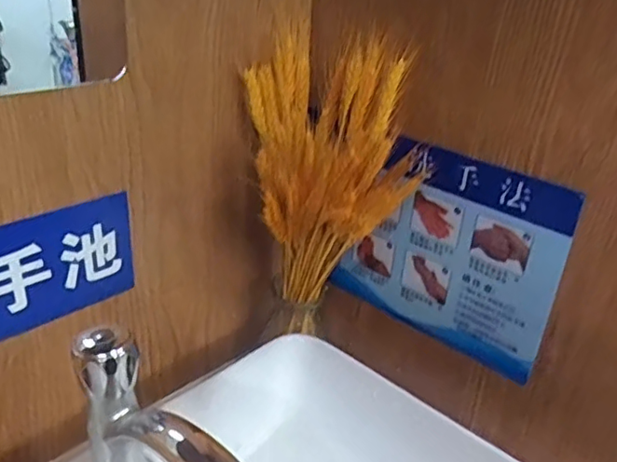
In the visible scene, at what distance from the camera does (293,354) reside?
1.874 feet

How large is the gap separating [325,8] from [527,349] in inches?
14.75

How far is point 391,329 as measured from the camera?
25.03 inches

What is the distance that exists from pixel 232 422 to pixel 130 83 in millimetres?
321

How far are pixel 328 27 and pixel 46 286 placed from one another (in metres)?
0.35

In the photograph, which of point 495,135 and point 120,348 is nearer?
point 120,348

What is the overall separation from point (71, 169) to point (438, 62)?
315 millimetres

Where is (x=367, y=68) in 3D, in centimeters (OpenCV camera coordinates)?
(5.3, -14.5, 51.8)

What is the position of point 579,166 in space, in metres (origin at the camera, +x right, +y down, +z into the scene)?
(0.213, -0.051, 0.458)

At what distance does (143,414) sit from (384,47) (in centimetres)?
35.5

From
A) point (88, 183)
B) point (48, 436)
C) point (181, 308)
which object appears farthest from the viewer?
point (181, 308)

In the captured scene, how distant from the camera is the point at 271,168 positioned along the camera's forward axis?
503mm

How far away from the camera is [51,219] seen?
18.09 inches

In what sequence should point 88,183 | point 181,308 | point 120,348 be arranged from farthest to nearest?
point 181,308 > point 88,183 > point 120,348

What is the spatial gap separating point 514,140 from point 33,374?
453mm

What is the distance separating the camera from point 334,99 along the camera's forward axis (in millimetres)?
557

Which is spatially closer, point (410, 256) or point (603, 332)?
point (603, 332)

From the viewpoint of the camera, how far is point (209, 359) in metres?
0.66

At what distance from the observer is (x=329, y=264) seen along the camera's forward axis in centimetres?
57.8

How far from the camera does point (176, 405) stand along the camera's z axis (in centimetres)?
54.2

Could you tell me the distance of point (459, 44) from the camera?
480 mm

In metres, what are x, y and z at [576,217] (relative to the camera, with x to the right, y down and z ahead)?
(0.214, -0.011, 0.464)

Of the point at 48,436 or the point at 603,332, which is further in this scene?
the point at 48,436
